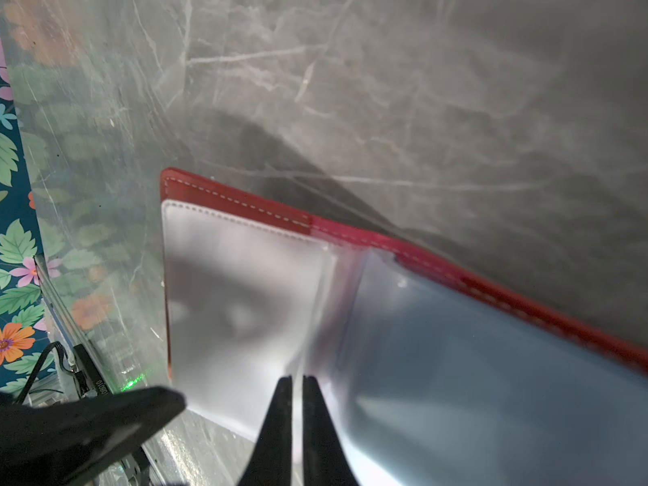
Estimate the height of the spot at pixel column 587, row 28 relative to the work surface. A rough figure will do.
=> Around 0 centimetres
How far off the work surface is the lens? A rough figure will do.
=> Around 8 centimetres
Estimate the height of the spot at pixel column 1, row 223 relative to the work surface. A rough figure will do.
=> Around 3 centimetres
